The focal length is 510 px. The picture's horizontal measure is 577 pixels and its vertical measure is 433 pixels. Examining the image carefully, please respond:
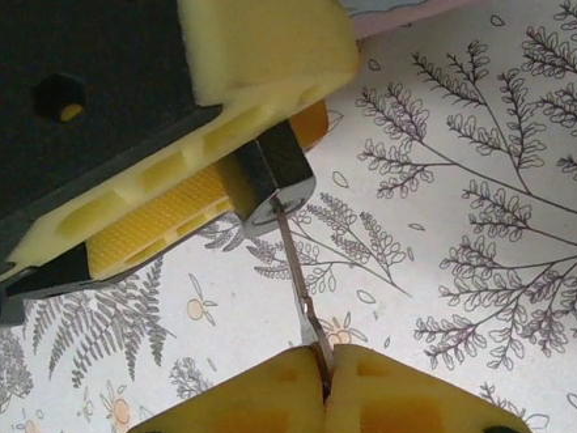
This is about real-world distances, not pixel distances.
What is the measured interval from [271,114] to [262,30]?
0.016 m

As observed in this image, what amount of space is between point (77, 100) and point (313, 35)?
0.127 feet

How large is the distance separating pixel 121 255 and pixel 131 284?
0.407ft

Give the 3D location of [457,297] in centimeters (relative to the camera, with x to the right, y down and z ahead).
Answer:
(4.6, 2.2, 13.9)

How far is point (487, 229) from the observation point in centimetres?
13.4

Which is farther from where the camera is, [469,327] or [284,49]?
[469,327]

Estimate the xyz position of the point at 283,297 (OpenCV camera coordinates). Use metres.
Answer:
(-0.002, 0.027, 0.176)

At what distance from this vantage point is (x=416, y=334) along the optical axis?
0.147 meters

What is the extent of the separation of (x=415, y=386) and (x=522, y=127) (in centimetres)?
8.3

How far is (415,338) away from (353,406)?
0.082 metres

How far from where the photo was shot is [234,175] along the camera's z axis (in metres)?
0.096

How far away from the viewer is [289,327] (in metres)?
0.175

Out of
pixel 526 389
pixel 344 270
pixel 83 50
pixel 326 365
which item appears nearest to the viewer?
pixel 83 50

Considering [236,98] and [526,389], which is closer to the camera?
[236,98]

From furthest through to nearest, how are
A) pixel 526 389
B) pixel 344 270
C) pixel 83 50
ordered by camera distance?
pixel 344 270
pixel 526 389
pixel 83 50

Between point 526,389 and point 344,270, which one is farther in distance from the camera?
point 344,270

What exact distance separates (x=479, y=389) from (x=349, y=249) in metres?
0.053

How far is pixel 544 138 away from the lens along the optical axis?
12.4 cm

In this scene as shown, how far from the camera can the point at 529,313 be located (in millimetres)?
128

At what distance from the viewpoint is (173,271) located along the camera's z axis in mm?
210

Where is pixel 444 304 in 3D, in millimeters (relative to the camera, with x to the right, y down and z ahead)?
(43, 24, 142)

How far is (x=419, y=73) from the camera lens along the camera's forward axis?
5.67 inches

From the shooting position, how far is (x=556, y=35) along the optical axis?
0.398 feet
